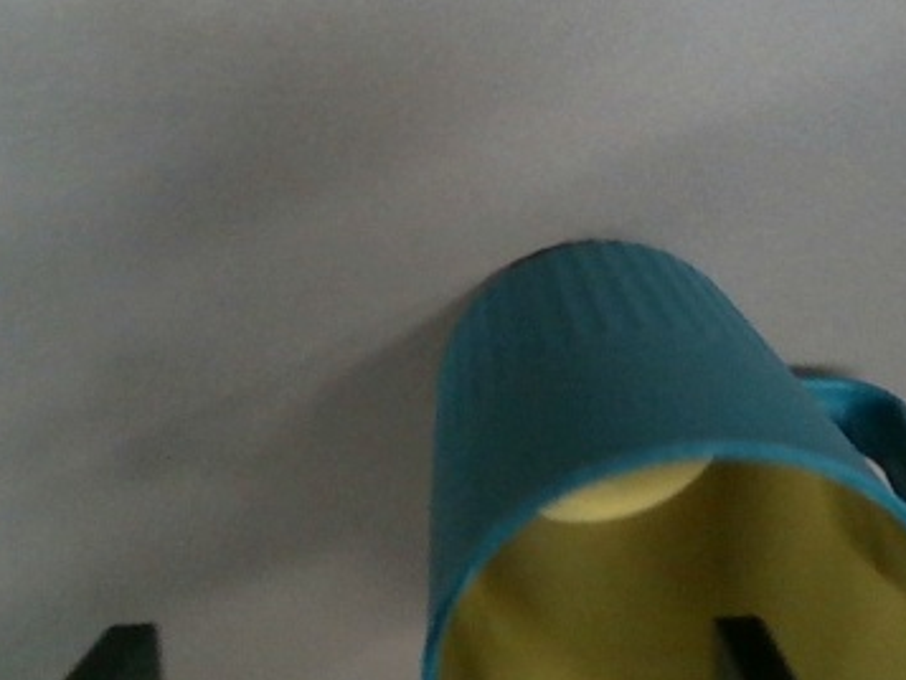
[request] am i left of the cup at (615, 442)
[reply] Yes
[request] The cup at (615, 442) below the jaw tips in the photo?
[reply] No
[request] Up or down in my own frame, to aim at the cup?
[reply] up
